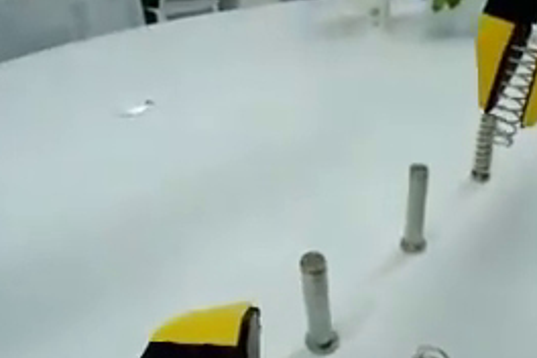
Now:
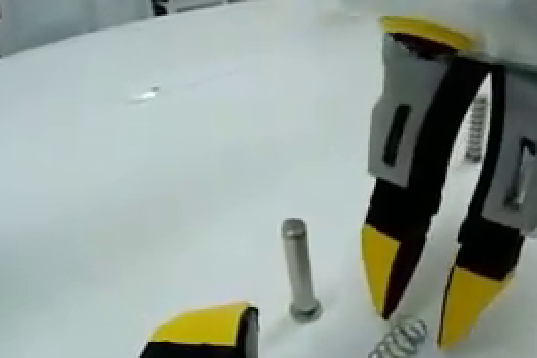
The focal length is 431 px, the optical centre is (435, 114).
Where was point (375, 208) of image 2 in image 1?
moved
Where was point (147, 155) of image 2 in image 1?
[145, 174]
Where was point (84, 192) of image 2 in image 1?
[81, 213]
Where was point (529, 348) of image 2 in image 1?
out of view
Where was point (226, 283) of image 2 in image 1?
hidden
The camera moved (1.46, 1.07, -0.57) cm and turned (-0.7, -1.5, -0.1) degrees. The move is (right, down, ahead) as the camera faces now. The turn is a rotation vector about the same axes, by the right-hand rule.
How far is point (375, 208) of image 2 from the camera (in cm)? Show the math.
Same point in image 1: it moved, so can't triangulate
Depth ≈ 18.1 cm
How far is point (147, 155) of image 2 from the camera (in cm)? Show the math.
Same point in image 1: (145, 174)
Lens distortion: too large to triangulate
Depth ≈ 32.2 cm
